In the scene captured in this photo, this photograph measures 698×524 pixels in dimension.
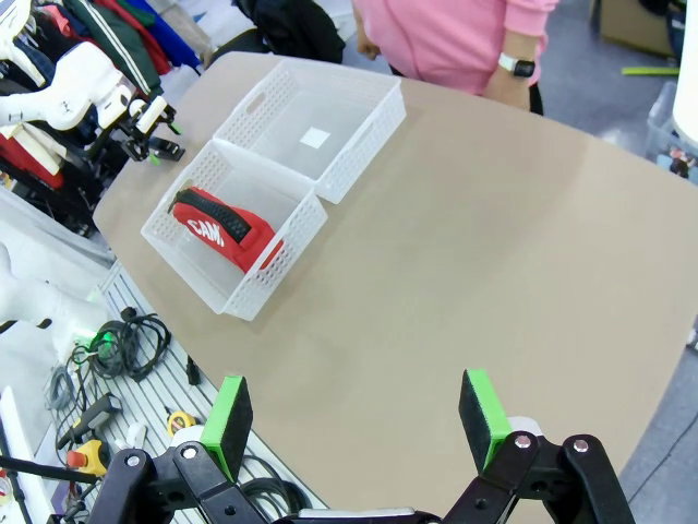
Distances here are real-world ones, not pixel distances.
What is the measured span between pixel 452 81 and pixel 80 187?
2.857 m

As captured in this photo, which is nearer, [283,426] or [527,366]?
[527,366]

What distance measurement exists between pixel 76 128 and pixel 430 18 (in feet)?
5.767

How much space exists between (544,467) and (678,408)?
1.390 meters

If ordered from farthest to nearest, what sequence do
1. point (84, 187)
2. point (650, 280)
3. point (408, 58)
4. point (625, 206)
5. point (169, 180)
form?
point (84, 187) > point (169, 180) > point (408, 58) > point (625, 206) > point (650, 280)

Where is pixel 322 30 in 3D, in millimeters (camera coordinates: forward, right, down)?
(1925, -150, -1331)

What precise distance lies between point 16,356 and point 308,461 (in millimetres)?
1768

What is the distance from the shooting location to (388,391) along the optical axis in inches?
17.53

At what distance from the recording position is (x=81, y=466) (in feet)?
2.165

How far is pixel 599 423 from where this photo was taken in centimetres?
33.9

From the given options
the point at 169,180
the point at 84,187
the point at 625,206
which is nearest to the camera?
the point at 625,206

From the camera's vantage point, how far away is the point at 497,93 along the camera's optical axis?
63.7 centimetres

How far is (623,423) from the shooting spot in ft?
1.072

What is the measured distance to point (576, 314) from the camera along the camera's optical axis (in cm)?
39.5

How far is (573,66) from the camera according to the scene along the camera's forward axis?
160.7 centimetres

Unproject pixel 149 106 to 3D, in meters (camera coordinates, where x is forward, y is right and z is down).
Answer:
(0.685, -0.403, -0.330)

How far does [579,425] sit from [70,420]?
3.671 feet

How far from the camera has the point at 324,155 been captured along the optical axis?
639mm

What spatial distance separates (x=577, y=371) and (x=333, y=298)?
1.043 feet

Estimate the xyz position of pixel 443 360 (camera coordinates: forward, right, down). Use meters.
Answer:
(0.437, 0.107, 0.103)

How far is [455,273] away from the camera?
1.552ft

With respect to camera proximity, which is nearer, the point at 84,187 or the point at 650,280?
the point at 650,280

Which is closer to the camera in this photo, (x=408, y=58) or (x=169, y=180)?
(x=408, y=58)
